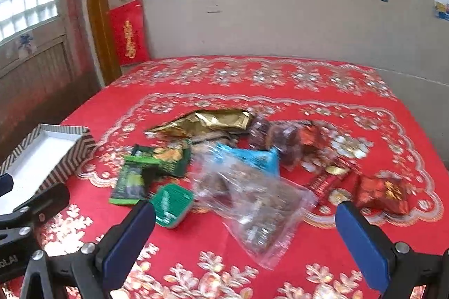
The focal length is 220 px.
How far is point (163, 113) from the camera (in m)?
0.401
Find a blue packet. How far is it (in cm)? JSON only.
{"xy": [265, 161], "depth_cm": 24.9}
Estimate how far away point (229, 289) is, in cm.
15.8
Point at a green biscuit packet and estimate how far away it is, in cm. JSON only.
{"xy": [171, 159], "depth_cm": 28.4}
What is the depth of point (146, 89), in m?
0.503
